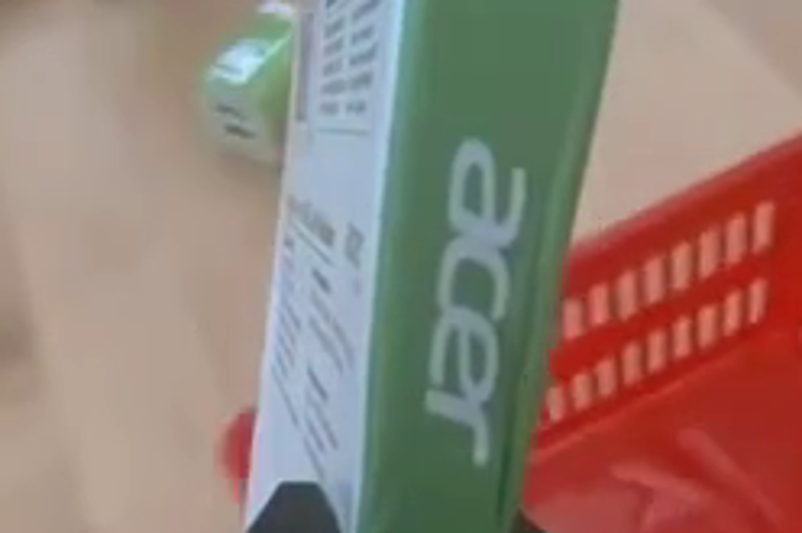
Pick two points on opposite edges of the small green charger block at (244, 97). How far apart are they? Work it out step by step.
Physical size ≈ 4.1 cm
Opposite edges: (239, 149), (254, 14)
Size in pixels = √((254 − 239)² + (149 − 14)²) = 136 px
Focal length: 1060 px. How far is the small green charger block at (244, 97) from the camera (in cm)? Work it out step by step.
Distance = focal length × physical size ÷ size in pixels = 1060 × 4.1 ÷ 136 = 32.0 cm
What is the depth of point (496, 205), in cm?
7.6
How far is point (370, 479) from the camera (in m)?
0.081
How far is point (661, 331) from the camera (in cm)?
25.2
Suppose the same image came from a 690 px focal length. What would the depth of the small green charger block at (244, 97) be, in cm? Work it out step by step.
Distance = focal length × physical size ÷ size in pixels = 690 × 4.1 ÷ 136 = 20.8 cm
